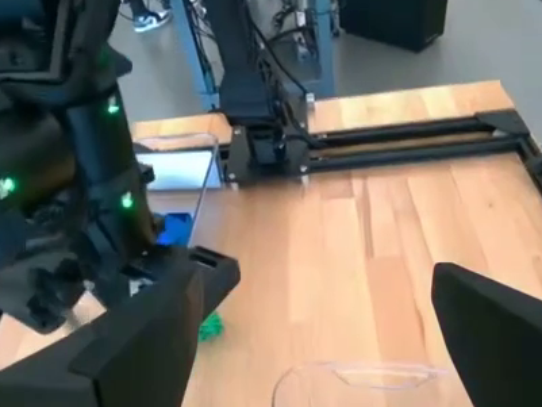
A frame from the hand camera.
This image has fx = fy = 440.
Which of the two, point (352, 116) or point (508, 214), is further from the camera?
point (352, 116)

Relative to the camera, is point (95, 215) farther off than point (207, 230)?
no

Let me know the depth of point (306, 314). Measure in cm.
49.6 cm

